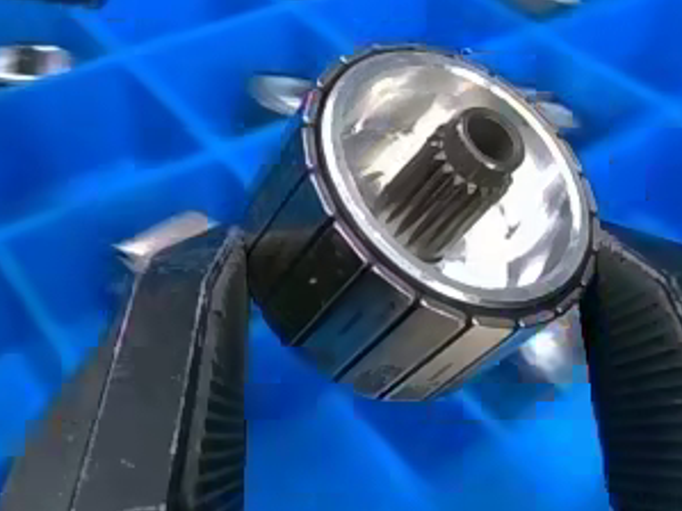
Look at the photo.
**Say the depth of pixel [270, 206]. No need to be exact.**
10 cm.

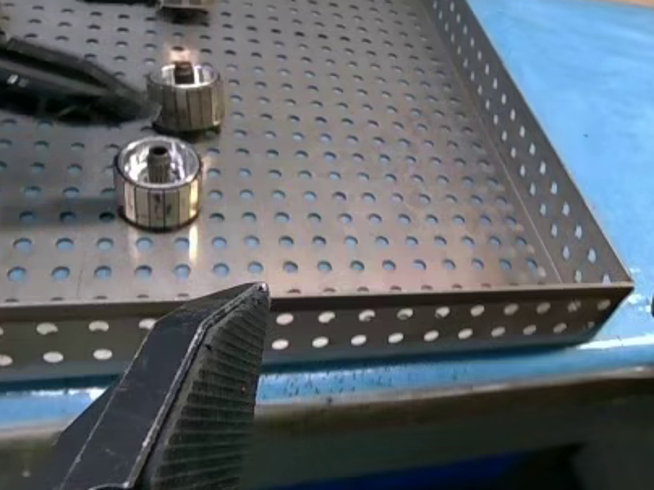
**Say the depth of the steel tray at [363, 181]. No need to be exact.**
32 cm.

